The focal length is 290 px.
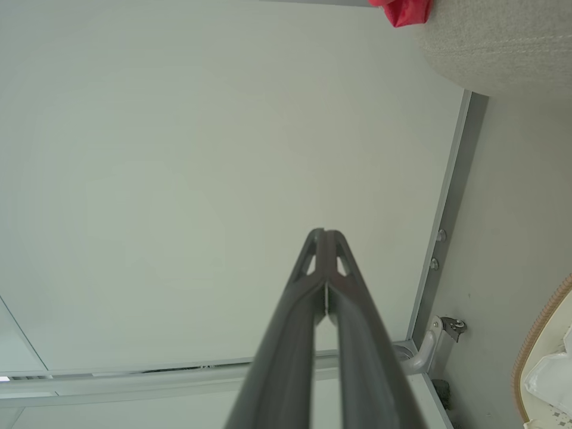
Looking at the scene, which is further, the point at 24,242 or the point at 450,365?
the point at 450,365

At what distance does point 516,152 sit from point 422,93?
23.3cm

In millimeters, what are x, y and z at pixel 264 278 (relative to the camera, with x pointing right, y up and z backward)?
(-59, -179, -826)

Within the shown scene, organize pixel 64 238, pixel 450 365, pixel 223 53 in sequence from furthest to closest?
pixel 450 365
pixel 64 238
pixel 223 53

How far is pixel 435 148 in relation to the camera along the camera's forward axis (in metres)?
0.660

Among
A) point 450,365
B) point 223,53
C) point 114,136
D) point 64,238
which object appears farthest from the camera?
point 450,365

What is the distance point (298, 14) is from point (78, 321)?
982mm

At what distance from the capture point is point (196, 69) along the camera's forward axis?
1.939ft

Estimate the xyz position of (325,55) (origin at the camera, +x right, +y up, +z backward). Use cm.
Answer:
(7.9, 32.0, -57.6)

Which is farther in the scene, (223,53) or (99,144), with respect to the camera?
(99,144)

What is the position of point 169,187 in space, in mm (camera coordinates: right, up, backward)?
(-265, 61, -698)

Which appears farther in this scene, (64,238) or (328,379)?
(328,379)

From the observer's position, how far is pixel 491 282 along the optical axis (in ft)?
2.089

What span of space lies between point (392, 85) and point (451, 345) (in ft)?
2.453

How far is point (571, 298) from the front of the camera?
1.046 feet

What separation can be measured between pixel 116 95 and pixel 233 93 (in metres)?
0.231

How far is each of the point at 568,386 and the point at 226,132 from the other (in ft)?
2.408

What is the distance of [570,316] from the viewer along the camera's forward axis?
13.10 inches

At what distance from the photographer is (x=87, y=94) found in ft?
1.986

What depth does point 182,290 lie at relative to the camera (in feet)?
2.744

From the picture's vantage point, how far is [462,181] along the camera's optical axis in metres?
0.739

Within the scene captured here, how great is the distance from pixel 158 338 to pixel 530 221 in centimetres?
102.5

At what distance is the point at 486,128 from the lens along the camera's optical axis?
0.637 metres
